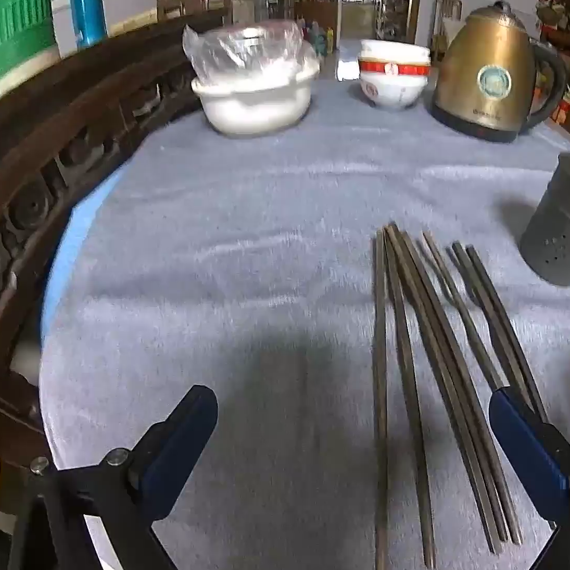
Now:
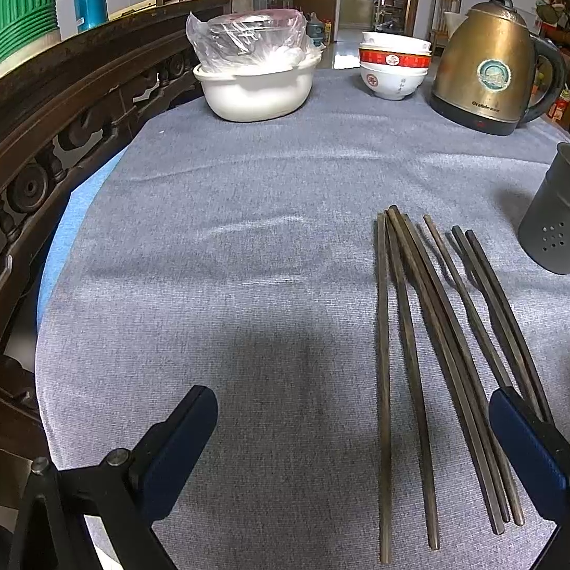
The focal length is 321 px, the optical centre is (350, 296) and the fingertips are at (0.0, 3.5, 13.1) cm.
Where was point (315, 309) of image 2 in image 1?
[313, 330]
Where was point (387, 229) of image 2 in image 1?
[386, 247]
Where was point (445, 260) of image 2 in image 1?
[445, 277]
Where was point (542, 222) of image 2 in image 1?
[544, 235]
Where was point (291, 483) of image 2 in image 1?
[288, 506]
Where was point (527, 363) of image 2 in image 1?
[527, 380]
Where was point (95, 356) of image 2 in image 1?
[97, 377]
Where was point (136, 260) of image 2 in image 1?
[137, 280]
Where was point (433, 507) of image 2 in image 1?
[430, 529]
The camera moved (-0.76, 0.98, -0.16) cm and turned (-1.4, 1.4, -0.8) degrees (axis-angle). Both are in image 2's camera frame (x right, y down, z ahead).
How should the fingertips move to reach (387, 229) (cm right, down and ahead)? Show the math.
Match in image 1: (386, 247)
Lens distortion: small
With the camera's turn undone = (386, 247) rotated by (1.4, -1.4, 0.8) degrees = (379, 240)
Parallax in y = 240 - 229 = 11 px
Pixels from centre = 240 - 296 = -56 px
Depth = (focal length × move down - pixels from centre × move ahead) / parallax = (321 × 0.98 - (-56) × (-0.16)) / 11 = (314.58 - 8.96) / 11 = 305.62 / 11 = 27.8 cm
Right of the camera = (x - centre x) × depth / focal length = (387 - 350) × 27.8 / 321 = 3.2 cm
Down from the camera = (y - centre y) × depth / focal length = (229 - 296) × 27.8 / 321 = -5.8 cm
From the fingertips = (right, down, depth) - fingertips = (3.2, -5.8, 27.8) - (0.0, 3.5, 13.1) = (3.2, -9.3, 14.7) cm
Between the fingers? no
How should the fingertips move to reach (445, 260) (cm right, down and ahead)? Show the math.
Match in image 1: (445, 277)
Lens distortion: too large to triangulate
Depth by eye ≈ 25.6 cm
Right of the camera ≈ 7.9 cm
Down from the camera ≈ -3.1 cm
From the fingertips = (right, down, depth) - fingertips = (7.9, -3.1, 25.6) - (0.0, 3.5, 13.1) = (7.9, -6.6, 12.5) cm
Between the fingers? no
